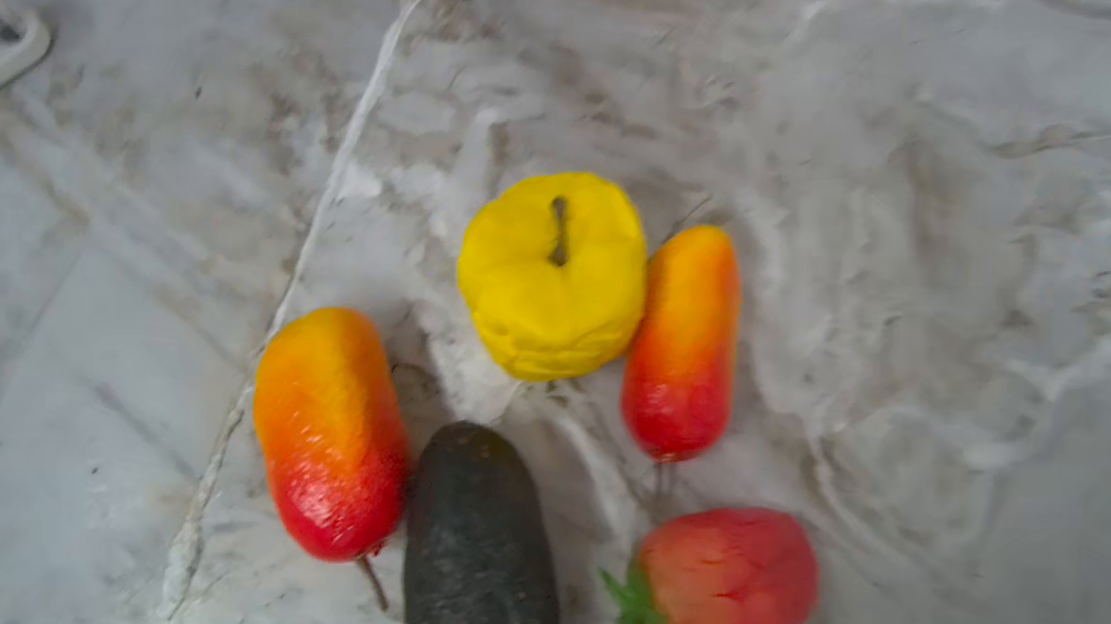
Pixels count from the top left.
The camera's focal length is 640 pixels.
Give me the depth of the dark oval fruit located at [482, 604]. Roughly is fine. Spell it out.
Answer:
nineteen centimetres
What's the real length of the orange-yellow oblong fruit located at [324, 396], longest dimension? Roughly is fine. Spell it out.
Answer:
eight centimetres
